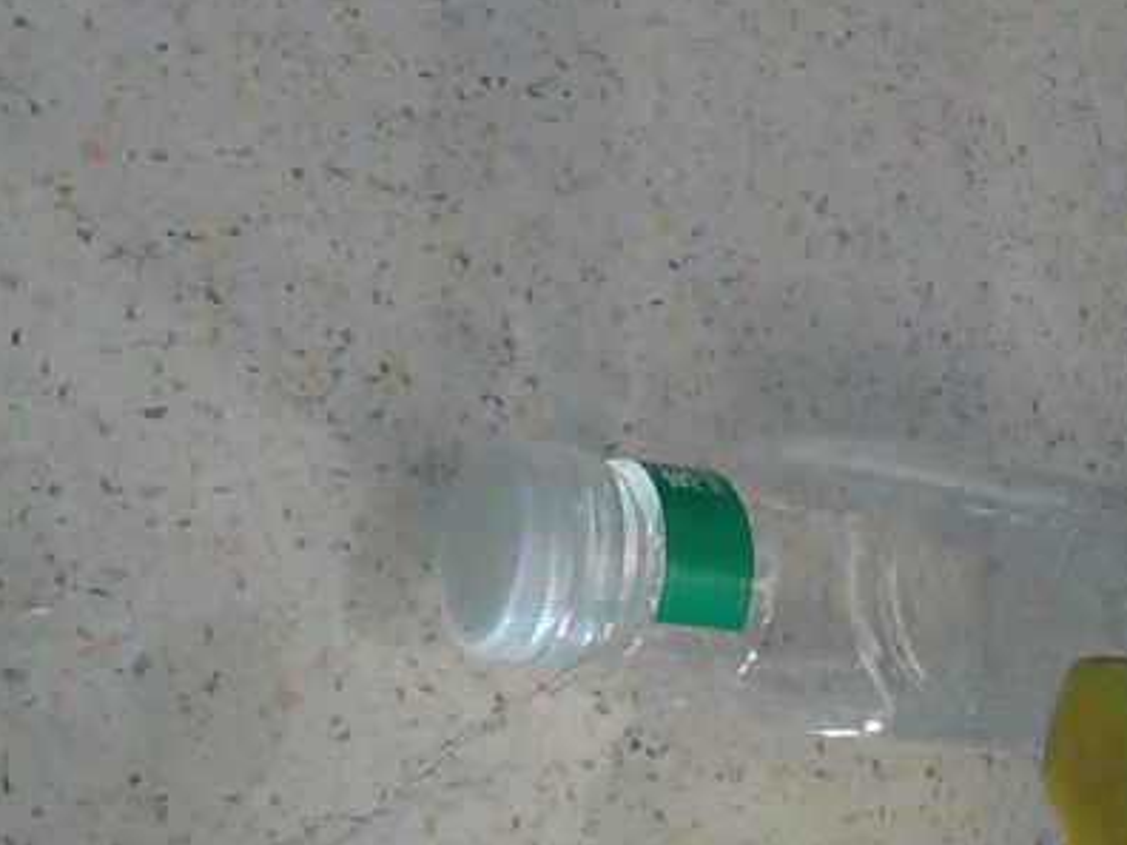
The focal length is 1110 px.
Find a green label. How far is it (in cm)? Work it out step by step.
Position in the image: (704, 516)
Edges: (695, 471), (710, 627)
Apparent size = sqrt((710 - 695)**2 + (627 - 471)**2) = 157 px
Actual size ~ 2.9 cm
Depth = focal length * actual size / apparent size = 1110 * 2.9 / 157 = 20.5 cm
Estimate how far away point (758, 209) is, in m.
0.28
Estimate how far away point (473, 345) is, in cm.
24.2
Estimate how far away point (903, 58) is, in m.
0.32
